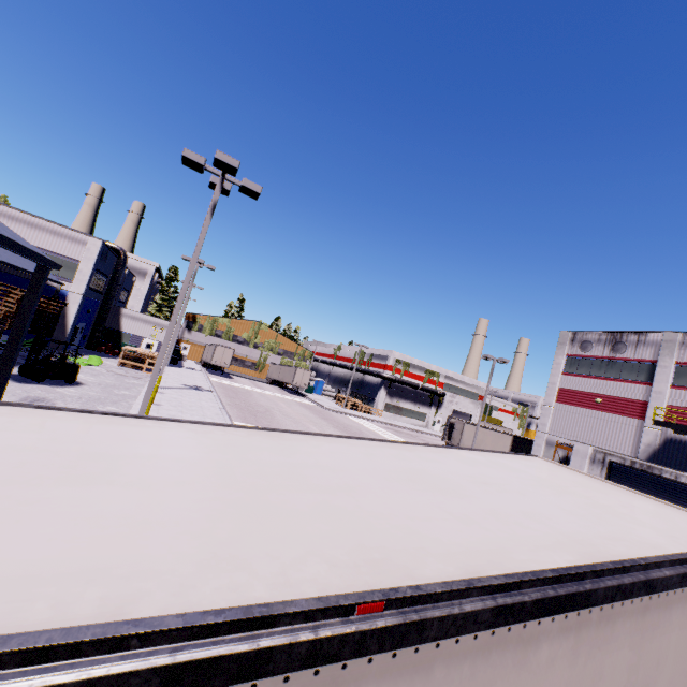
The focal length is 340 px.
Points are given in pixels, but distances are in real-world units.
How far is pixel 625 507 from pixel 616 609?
2.03 m

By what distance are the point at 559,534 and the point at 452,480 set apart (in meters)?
1.00

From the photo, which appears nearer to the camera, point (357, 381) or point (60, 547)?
point (60, 547)

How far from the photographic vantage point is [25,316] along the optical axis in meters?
9.02

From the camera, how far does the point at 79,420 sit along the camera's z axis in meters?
2.91

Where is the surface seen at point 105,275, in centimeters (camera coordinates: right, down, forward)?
(-2440, -699, 3525)

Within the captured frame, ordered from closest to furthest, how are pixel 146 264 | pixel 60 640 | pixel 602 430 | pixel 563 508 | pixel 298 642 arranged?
pixel 60 640 < pixel 298 642 < pixel 563 508 < pixel 602 430 < pixel 146 264

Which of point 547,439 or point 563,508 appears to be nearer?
point 563,508

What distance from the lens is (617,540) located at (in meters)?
2.68

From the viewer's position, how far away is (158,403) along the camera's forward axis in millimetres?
20656

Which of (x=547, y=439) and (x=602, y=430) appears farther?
(x=547, y=439)

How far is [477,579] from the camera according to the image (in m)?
1.69

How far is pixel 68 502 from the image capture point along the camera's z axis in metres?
1.67

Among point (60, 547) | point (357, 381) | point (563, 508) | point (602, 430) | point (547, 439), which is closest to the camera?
point (60, 547)

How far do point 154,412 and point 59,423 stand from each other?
17630 mm

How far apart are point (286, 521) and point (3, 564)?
1151mm

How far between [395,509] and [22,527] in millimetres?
1998

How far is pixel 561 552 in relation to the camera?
89.0 inches

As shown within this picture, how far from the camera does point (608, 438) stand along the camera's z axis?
27797mm

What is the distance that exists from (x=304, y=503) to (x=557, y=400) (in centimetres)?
3645

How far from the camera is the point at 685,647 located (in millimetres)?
2648

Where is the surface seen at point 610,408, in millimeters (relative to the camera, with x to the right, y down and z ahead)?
(21962, 5347, 28281)

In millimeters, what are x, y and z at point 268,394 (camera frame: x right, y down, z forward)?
(-9461, 6466, 43562)
